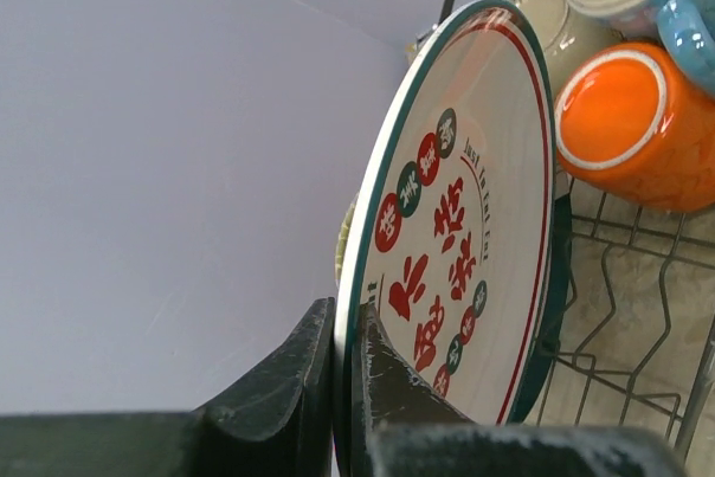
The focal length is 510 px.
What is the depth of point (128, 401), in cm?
39.7
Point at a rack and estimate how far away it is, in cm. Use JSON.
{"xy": [696, 246], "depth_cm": 34.5}
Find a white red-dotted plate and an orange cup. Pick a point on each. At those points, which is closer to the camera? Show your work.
White red-dotted plate: at (445, 257), depth ~ 18.6 cm
Orange cup: at (654, 142), depth ~ 27.2 cm
Compare the depths: 18.6 < 27.2
Answer: white red-dotted plate
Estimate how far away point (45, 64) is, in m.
0.417
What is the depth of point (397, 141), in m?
0.133
